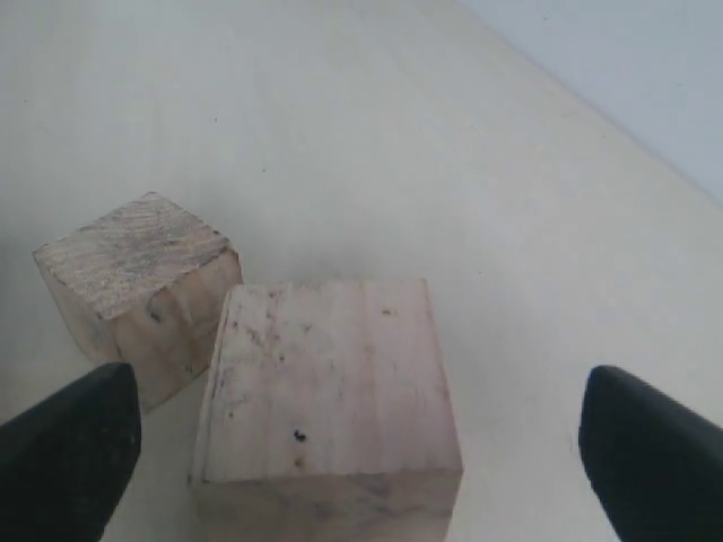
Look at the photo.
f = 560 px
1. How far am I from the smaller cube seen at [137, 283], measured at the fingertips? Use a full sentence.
The smaller cube seen at [137, 283] lies roughly 9.4 centimetres from the fingertips.
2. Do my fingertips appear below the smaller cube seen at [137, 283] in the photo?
Yes.
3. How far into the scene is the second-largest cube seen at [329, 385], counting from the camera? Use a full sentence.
In camera coordinates, the second-largest cube seen at [329, 385] has a depth of 13.7 centimetres.
